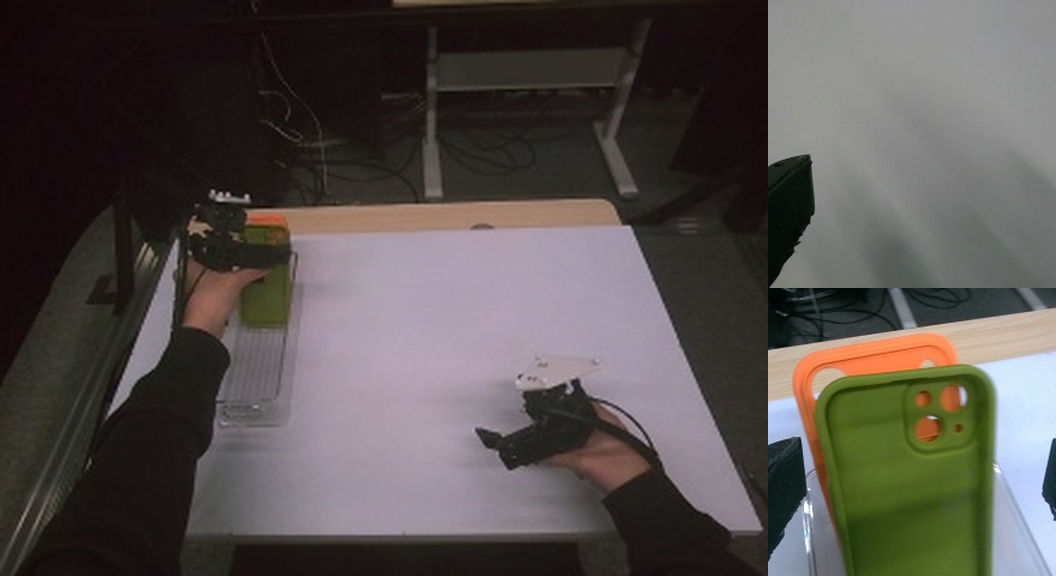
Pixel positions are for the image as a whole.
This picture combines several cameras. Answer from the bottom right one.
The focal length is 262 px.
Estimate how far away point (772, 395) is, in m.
0.276
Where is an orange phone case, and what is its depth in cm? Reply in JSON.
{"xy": [875, 357], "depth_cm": 11.7}
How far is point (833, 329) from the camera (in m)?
1.320
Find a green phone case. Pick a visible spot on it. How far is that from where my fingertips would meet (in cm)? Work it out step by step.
Where the fingertips would meet: pixel (923, 449), depth ~ 11.4 cm
Green phone case: pixel (911, 486), depth ~ 12.7 cm
Forward = object depth - fingertip depth = 12.7 - 11.4 = 1.3 cm
Right of the fingertips ~ -0.5 cm
Down from the fingertips ~ 1.9 cm
Straight-line distance = sqrt(forward**2 + right**2 + down**2) = sqrt(1.3**2 + (-0.5)**2 + 1.9**2) = 2.4 cm
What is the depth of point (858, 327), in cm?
133.0
